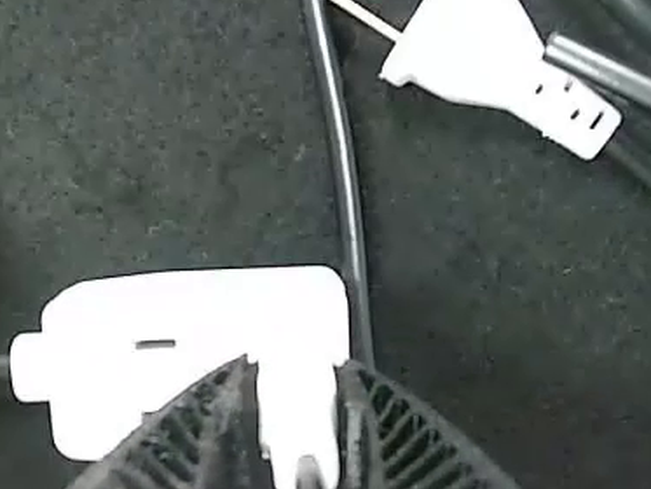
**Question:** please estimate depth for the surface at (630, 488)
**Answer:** The surface at (630, 488) sits about 14 cm away.

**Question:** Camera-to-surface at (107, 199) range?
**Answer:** Roughly 15 cm.

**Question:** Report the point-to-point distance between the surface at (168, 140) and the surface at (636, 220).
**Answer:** I get 9 cm.

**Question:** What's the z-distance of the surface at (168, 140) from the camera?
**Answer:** It's about 15 cm away.

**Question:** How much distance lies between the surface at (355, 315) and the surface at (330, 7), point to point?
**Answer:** 5 cm

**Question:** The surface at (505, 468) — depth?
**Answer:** Roughly 14 cm from the viewpoint.

